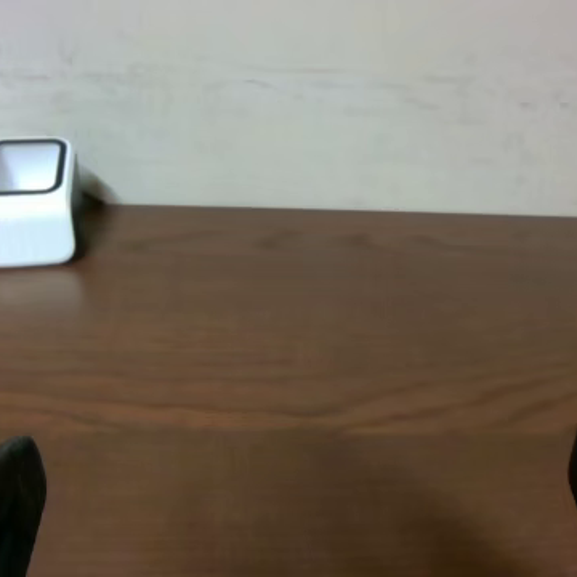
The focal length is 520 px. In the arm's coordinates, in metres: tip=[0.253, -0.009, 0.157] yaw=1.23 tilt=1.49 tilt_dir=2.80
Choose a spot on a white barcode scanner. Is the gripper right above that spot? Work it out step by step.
White barcode scanner: at (23, 199)
Where the gripper would land: below the picture
Error right in the picture ≈ -0.240 m
Error up in the picture ≈ 0.364 m
Picture right, in the arm's axes = (cos(yaw), sin(yaw)) = (cos(1.23), sin(1.23)) = (0.334, 0.942)
Picture up, in the arm's axes = (-sin(yaw), cos(yaw)) = (-0.942, 0.334)
Move = error right · picture right + error up · picture up = -0.240 · (0.334, 0.942) + 0.364 · (-0.942, 0.334) = (-0.423, -0.105) m
Target = tip + move = (0.253, -0.009) + (-0.423, -0.105) = (-0.170, -0.114) m
Length of the move = √((-0.423)² + (-0.105)²) = 0.436 m
Lined up (within 0.02 m)? 0.436 ≥ 0.02, so no
